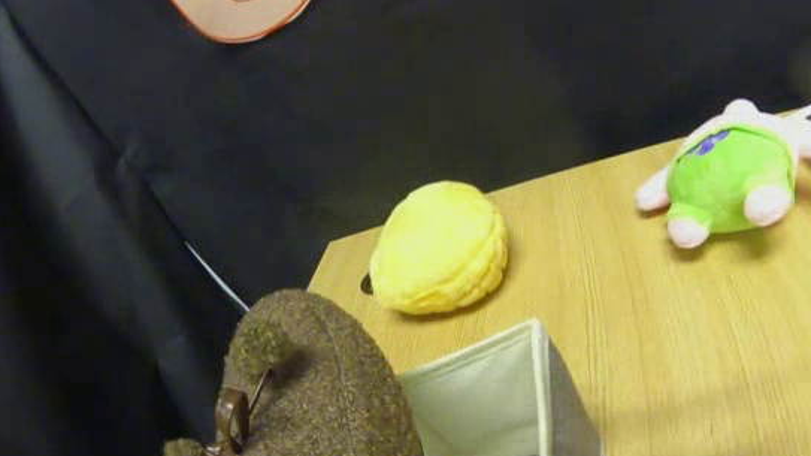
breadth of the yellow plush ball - 14.3 cm
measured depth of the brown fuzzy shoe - 13.9 cm
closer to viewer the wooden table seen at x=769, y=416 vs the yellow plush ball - the wooden table
